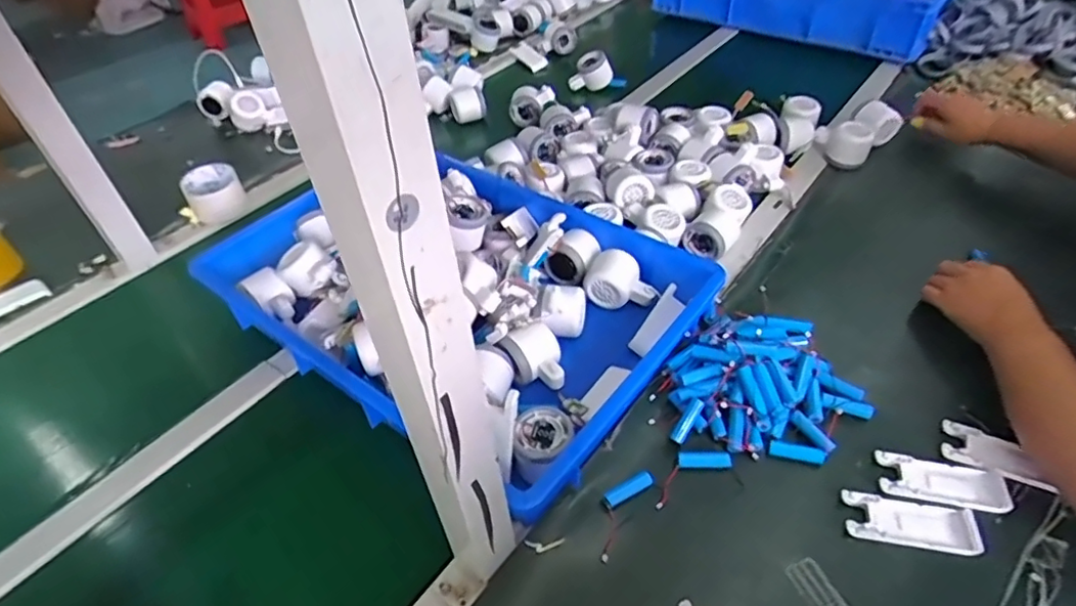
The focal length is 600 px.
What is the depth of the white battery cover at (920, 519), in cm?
51.7
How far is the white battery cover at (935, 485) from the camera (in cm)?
54.0
